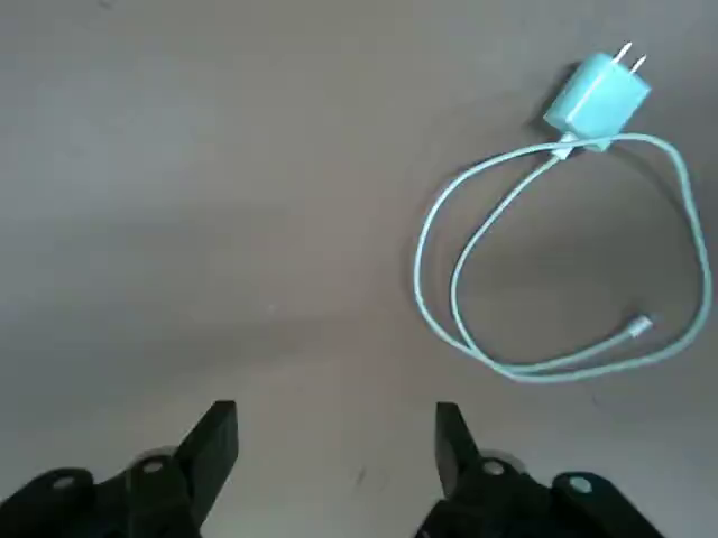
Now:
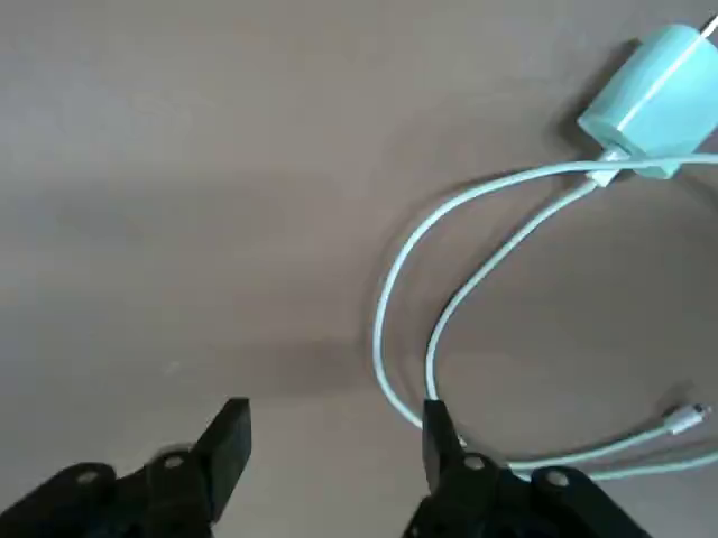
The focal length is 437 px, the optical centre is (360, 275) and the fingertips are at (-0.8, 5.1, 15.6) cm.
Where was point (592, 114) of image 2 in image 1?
[552, 113]
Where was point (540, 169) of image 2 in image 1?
[519, 150]
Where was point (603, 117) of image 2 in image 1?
[558, 114]
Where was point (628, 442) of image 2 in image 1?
[604, 344]
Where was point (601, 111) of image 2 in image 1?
[557, 110]
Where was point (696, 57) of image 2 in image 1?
[613, 73]
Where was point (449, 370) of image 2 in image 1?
[468, 298]
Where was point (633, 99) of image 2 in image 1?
[575, 102]
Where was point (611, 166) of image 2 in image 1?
[567, 145]
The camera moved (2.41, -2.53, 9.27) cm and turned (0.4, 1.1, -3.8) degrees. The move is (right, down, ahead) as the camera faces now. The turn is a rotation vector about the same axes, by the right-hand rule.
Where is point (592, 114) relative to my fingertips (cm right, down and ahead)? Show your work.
In image 1: (552, 113)
Lens distortion: small
With the camera's turn undone = (552, 113) rotated by (-0.4, -1.1, 3.8) degrees = (552, 130)
Shift in x = 552 - 592 = -40 px
Pixels from centre = 552 - 360 = 192 px
Depth = (focal length · move right - pixels from centre · move ahead) / shift = (437 · 2.41 - 192 · 9.27) / (-40) = (1053.17 - 1779.84) / (-40) = -726.67 / (-40) = 18.2 cm
Right of the camera ≈ 9.8 cm
Down from the camera ≈ -6.8 cm
From the fingertips = (right, down, depth) - fingertips = (9.8, -6.8, 18.2) - (-0.8, 5.1, 15.6) = (10.6, -11.9, 2.6) cm
If I closed now, would that point be between the fingertips? no
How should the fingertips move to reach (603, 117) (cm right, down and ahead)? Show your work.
In image 1: (558, 114)
Lens distortion: small
With the camera's turn undone = (558, 114) rotated by (-0.4, -1.1, 3.8) degrees = (557, 132)
Shift in x = 557 - 603 = -46 px
Pixels from centre = 557 - 360 = 197 px
Depth = (focal length · move right - pixels from centre · move ahead) / shift = (437 · 2.41 - 197 · 9.27) / (-46) = (1053.17 - 1826.19) / (-46) = -773.02 / (-46) = 16.8 cm
Right of the camera = (x - centre x) · depth / focal length = (603 - 360) · 16.8 / 437 = 9.3 cm
Down from the camera = (y - centre y) · depth / focal length = (117 - 275) · 16.8 / 437 = -6.1 cm
From the fingertips = (right, down, depth) - fingertips = (9.3, -6.1, 16.8) - (-0.8, 5.1, 15.6) = (10.1, -11.2, 1.2) cm
If I closed now, would that point be between the fingertips? no
